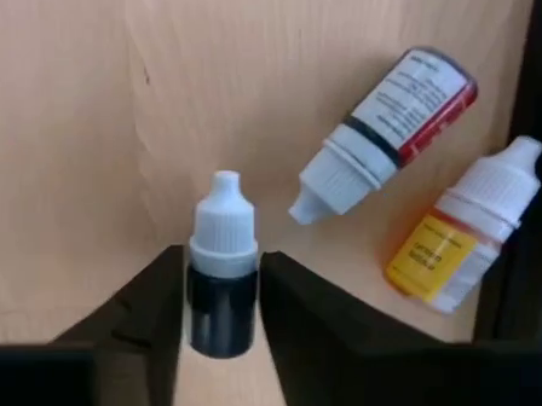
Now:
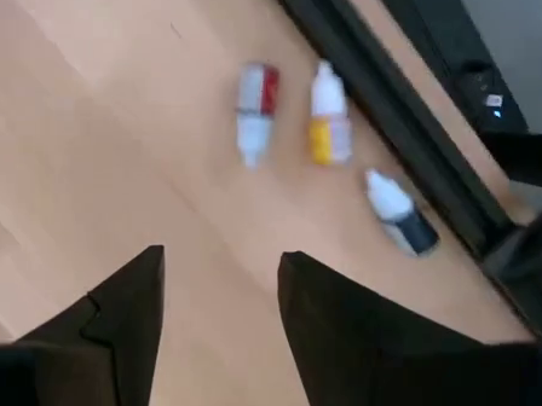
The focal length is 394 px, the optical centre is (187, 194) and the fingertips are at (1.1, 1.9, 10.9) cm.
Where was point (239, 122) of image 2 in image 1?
[330, 141]
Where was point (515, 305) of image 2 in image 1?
out of view
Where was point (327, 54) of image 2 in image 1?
out of view
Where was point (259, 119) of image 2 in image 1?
[385, 159]
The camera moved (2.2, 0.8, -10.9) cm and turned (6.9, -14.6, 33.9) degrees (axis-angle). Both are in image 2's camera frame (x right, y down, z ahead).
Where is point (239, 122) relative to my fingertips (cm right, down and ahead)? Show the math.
Match in image 1: (330, 141)
Lens distortion: small
Corrected for the turn = (330, 141) rotated by (-6.9, 14.6, -33.9) degrees = (398, 75)
Parallax in x = 398 - 239 = 159 px
Pixels from centre = 398 - 187 = 211 px
Depth = (focal length × move right - pixels from centre × move ahead) / parallax = (394 × 2.2 - 211 × (-10.9)) / 159 = (866.8 - (-2299.9)) / 159 = 3166.7 / 159 = 19.9 cm
Right of the camera = (x - centre x) × depth / focal length = (239 - 187) × 19.9 / 394 = 2.6 cm
Down from the camera = (y - centre y) × depth / focal length = (122 - 194) × 19.9 / 394 = -3.6 cm
From the fingertips = (right, down, depth) - fingertips = (2.6, -3.6, 19.9) - (1.1, 1.9, 10.9) = (1.5, -5.5, 9.0) cm
Would the fingertips close on that exact spot? no
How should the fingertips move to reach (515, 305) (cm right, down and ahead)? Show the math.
Match in image 1: out of view, so can't triangulate
Depth by eye ≈ 20.3 cm
Right of the camera ≈ 17.1 cm
Down from the camera ≈ 5.8 cm
From the fingertips = (right, down, depth) - fingertips = (17.1, 5.8, 20.3) - (1.1, 1.9, 10.9) = (16.0, 3.9, 9.4) cm
Would the fingertips close on that exact spot? no
